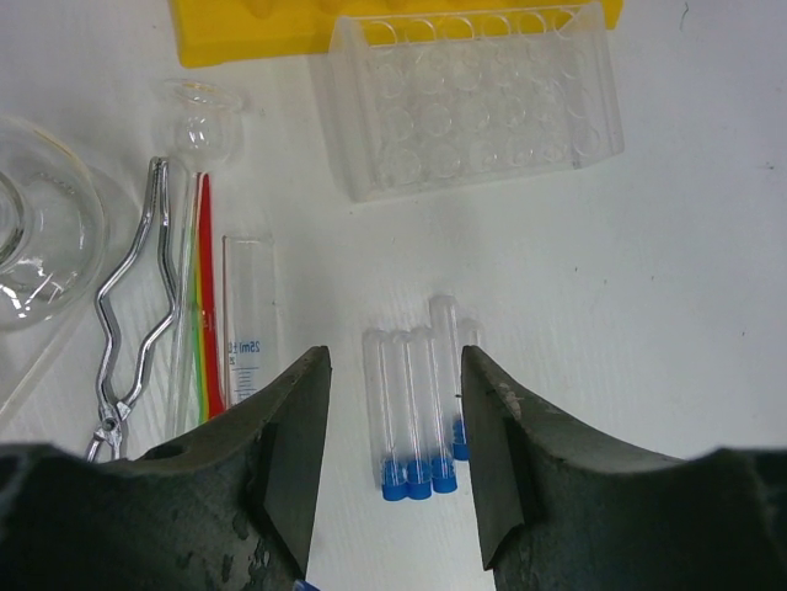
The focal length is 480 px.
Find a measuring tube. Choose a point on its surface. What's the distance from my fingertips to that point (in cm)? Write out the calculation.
Where the fingertips would meet: at (393, 356), depth ≈ 14.9 cm
Measuring tube: at (250, 282), depth ≈ 22.7 cm
Ahead = object depth - fingertip depth = 22.7 - 14.9 = 7.8 cm
Right of the fingertips ≈ -6.9 cm
Down from the fingertips ≈ -2.5 cm
Total distance = sqrt(ahead^2 + right^2 + down^2) = sqrt(7.8^2 + (-6.9)^2 + (-2.5)^2) = 10.7 cm
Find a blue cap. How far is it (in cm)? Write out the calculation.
Position in the image: (444, 477)
Opposite edges: (444, 457), (444, 493)
Apparent span = 493 - 457 = 36 px
Actual span ≈ 1.7 cm
Depth = focal length * actual span / apparent span = 480 * 1.7 / 36 = 22.7 cm
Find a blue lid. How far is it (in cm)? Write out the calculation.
Position in the image: (395, 485)
Opposite edges: (394, 461), (394, 500)
Apparent span = 500 - 461 = 39 px
Actual span ≈ 1.9 cm
Depth = focal length * actual span / apparent span = 480 * 1.9 / 39 = 23.4 cm
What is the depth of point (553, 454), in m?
0.069
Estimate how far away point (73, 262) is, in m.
0.208
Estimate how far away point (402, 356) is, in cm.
24.6
